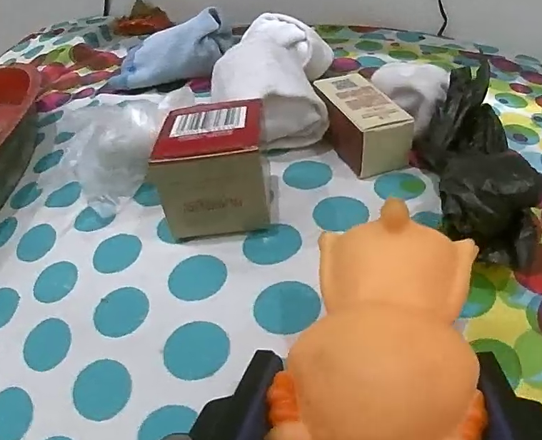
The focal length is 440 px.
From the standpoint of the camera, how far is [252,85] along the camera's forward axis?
0.694ft

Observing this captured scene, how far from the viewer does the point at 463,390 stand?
0.286 feet

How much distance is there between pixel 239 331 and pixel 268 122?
0.358ft

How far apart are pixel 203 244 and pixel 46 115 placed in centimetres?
22.8

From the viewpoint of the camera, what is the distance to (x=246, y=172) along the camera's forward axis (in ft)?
0.555

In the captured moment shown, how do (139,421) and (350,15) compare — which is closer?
(139,421)

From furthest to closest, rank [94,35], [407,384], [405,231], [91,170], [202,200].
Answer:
1. [94,35]
2. [91,170]
3. [202,200]
4. [405,231]
5. [407,384]

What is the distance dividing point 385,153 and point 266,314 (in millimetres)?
100

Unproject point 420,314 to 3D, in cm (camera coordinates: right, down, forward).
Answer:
(3.6, 2.3, 10.1)

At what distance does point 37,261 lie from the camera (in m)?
0.195

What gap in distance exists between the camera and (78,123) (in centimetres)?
20.7

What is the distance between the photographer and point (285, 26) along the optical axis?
0.280m

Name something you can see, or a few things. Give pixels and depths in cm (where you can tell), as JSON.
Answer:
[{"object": "clear plastic wrapper", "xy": [110, 150]}, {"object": "blue sock", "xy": [173, 49], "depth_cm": 30.4}, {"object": "red-topped carton", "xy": [209, 170], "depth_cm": 16.8}, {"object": "crumpled black bag", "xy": [481, 170], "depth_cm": 14.2}, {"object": "orange toy duck", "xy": [388, 355], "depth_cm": 9.1}, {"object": "brown carton", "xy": [366, 120], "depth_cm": 19.9}]

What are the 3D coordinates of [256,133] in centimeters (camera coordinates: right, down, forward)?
(-0.6, -3.3, 16.9)

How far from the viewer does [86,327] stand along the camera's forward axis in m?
0.163

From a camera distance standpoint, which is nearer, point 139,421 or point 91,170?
point 139,421

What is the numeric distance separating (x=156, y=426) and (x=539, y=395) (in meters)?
0.127

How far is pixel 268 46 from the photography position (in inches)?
8.97
